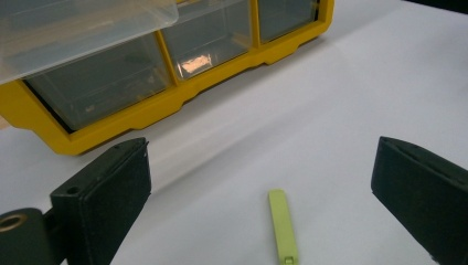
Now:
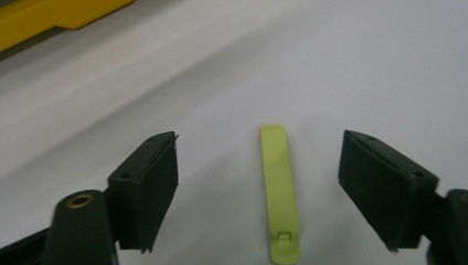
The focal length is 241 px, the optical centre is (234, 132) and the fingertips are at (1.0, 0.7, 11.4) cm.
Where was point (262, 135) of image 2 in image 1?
[269, 195]
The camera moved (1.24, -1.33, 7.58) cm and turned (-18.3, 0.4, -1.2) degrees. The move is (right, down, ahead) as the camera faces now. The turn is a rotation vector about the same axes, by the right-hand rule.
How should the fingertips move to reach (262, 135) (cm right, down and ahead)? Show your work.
Same point in image 1: (269, 195)
Lens distortion: small
Without the rotation = (269, 195) rotated by (18.3, -0.4, 1.2) degrees = (266, 117)
Parallax in y = 117 - 135 = -18 px
Pixels from centre = 117 - 132 = -15 px
Depth = (focal length * move down - pixels from centre * move ahead) / parallax = (241 * (-1.33) - (-15) * 7.58) / (-18) = (-320.53 - (-113.7)) / (-18) = -206.83 / (-18) = 11.5 cm
Right of the camera = (x - centre x) * depth / focal length = (262 - 234) * 11.5 / 241 = 1.3 cm
Down from the camera = (y - centre y) * depth / focal length = (135 - 132) * 11.5 / 241 = 0.1 cm
Offset = (right, down, depth) - fingertips = (1.3, 0.1, 11.5) - (1.0, 0.7, 11.4) = (0.3, -0.6, 0.1) cm
Between the fingers? yes
